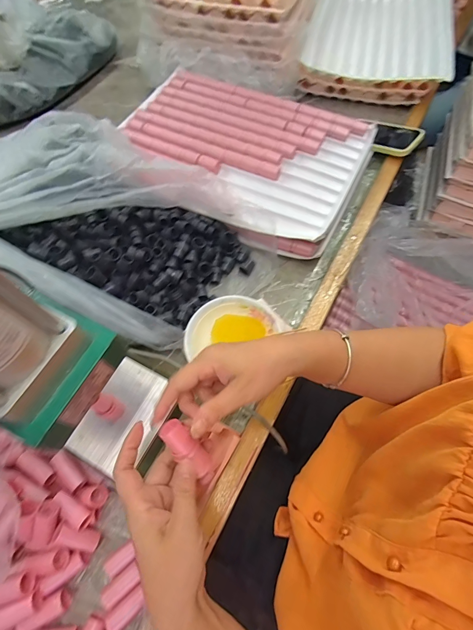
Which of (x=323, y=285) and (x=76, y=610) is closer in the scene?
(x=76, y=610)

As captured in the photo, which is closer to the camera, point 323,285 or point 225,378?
point 225,378

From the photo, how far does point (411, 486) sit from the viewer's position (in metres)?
0.269

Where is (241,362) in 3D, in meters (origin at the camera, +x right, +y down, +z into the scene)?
(0.004, 0.042, 0.289)

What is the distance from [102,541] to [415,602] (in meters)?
0.327

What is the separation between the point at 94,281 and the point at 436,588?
46.4 centimetres

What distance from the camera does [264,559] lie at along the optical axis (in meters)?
0.439

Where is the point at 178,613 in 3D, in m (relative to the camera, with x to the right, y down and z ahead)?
(-0.044, 0.225, 0.244)

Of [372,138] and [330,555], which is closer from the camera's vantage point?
[330,555]

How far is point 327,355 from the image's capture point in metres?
0.309

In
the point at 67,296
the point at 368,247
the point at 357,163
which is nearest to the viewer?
the point at 67,296

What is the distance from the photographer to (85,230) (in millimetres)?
523

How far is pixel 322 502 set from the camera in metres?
0.382

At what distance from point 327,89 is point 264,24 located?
195mm

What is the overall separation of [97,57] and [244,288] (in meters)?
0.744

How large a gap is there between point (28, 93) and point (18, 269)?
0.549 m

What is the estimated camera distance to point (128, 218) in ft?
1.652

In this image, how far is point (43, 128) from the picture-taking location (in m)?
0.498

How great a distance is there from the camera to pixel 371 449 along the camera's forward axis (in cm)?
36.6

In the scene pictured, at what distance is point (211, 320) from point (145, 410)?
15.4cm

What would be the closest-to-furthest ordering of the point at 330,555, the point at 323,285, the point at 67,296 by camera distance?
1. the point at 330,555
2. the point at 67,296
3. the point at 323,285

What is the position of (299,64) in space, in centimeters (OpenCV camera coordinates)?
(13.5, -53.4, 69.1)

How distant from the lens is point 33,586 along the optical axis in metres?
0.334
